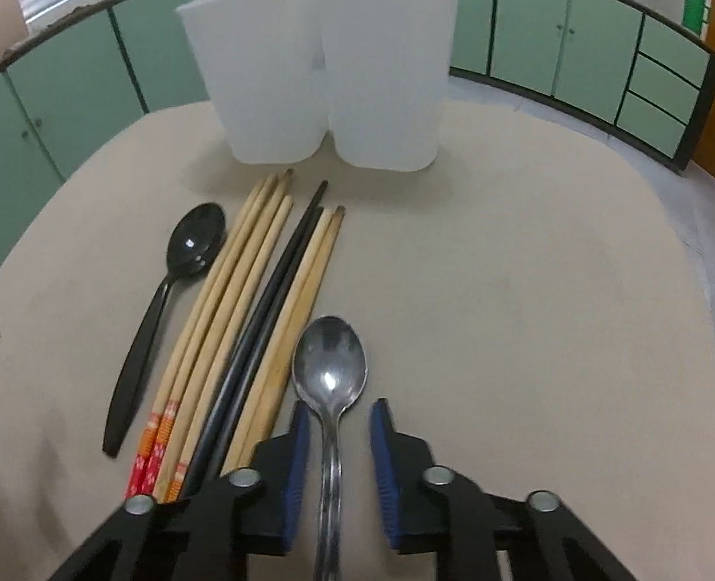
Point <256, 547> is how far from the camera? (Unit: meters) 0.061m
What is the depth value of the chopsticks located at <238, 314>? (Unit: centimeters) 14.8cm
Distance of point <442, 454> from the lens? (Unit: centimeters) 11.2cm
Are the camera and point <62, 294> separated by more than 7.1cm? Yes
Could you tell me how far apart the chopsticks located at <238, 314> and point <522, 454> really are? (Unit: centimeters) 13.0cm
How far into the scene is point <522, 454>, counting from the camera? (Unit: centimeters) 10.9cm
